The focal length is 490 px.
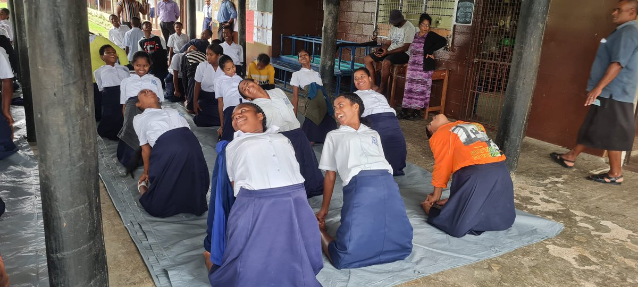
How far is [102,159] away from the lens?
5648 mm

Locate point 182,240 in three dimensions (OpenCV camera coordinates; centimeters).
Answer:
(-107, 76, 382)

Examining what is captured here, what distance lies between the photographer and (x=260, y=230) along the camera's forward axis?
2.93 metres

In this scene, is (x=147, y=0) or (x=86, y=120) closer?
(x=86, y=120)

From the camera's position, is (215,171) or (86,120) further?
(215,171)

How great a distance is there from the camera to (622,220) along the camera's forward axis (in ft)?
14.8

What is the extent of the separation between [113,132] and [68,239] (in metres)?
4.00

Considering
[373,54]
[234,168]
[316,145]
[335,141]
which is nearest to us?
[234,168]

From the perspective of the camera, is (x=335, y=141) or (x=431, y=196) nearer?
(x=335, y=141)

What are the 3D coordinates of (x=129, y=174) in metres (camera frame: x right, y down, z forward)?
(-1.99, 0.32, 5.16)

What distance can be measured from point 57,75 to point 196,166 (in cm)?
202

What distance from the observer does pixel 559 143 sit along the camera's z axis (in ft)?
21.7

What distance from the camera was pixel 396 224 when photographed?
353cm

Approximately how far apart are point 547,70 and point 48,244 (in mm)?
6209

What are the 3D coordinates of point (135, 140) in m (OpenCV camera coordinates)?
(-1.89, -0.04, 5.03)

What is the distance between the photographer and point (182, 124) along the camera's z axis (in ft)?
14.2

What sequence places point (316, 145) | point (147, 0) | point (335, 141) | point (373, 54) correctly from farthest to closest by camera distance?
point (147, 0), point (373, 54), point (316, 145), point (335, 141)

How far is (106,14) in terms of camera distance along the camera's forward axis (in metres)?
23.8

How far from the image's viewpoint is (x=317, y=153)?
6.17m

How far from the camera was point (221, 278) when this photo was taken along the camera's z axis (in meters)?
3.04

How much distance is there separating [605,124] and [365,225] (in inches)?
137

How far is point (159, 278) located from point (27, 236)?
1.30 meters

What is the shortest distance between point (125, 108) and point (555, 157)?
203 inches
